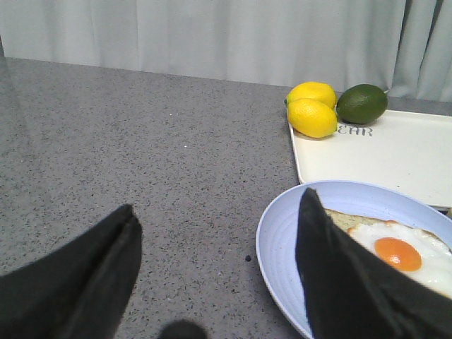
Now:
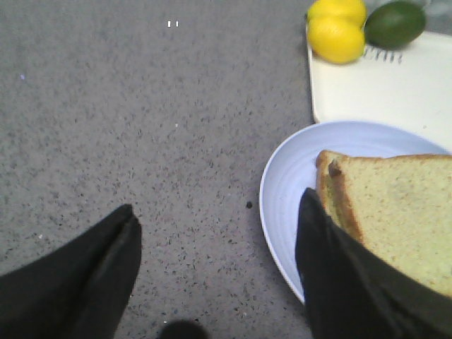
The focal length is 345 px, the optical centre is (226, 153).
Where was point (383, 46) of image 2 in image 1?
[354, 123]
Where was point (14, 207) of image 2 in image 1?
hidden
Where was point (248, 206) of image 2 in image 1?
[247, 259]
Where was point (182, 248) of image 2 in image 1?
[189, 299]
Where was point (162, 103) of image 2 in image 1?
[167, 177]
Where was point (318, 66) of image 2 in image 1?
[299, 140]
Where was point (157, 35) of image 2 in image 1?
[161, 124]
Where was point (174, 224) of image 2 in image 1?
[181, 278]
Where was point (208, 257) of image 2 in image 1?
[214, 305]
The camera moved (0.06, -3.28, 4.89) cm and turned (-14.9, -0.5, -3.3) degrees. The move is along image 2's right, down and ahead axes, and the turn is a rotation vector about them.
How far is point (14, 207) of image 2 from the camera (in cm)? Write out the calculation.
Same point in image 1: hidden, so can't triangulate
Estimated depth ≈ 28.1 cm
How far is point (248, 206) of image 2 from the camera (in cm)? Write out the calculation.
Same point in image 1: (247, 259)
Lens distortion: small
Without the rotation = (247, 259) rotated by (14.9, 0.5, 3.3) degrees = (246, 167)
Parallax in y = 167 - 206 = -39 px
Pixels from centre = 167 - 153 = 14 px
Depth = (focal length * move down - pixels from centre * move ahead) / parallax = (345 * (-3.28) - 14 * 4.89) / (-39) = (-1131.6 - 68.46) / (-39) = -1200.06 / (-39) = 30.8 cm
